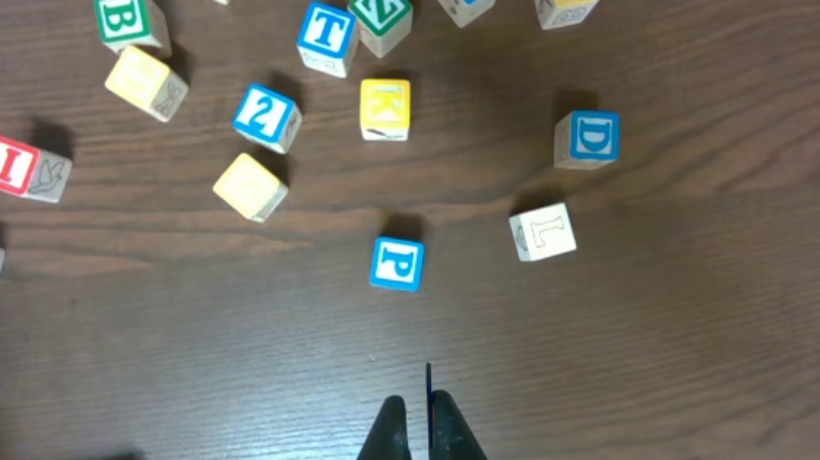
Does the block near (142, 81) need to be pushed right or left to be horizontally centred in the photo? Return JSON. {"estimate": "right"}
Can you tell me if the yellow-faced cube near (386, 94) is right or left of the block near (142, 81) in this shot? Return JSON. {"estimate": "right"}
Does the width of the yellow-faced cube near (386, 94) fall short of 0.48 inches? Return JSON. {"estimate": false}
